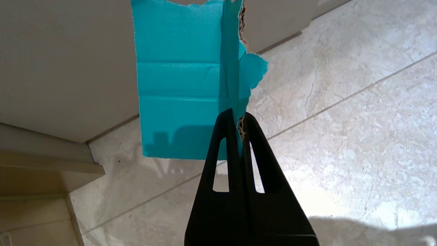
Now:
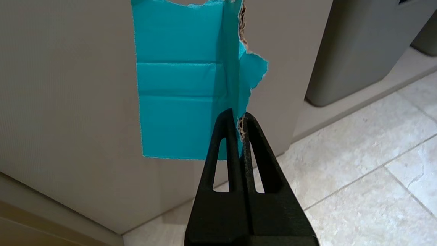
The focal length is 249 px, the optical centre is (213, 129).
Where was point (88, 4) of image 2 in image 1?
out of view
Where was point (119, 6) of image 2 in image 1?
out of view
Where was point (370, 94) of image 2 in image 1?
out of view
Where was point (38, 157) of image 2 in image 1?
out of view
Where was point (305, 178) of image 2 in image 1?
[328, 68]
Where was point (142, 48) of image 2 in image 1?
moved
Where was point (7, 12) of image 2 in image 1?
out of view
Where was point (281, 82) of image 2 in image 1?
out of view
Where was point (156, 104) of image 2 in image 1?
moved
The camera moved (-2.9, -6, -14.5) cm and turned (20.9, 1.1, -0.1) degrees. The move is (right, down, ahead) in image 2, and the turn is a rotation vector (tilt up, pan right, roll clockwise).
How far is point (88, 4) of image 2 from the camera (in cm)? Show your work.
In image 1: out of view, so can't triangulate
Depth: about 18.3 cm
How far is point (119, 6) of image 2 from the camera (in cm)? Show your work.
In image 1: out of view, so can't triangulate
Depth: about 19.4 cm
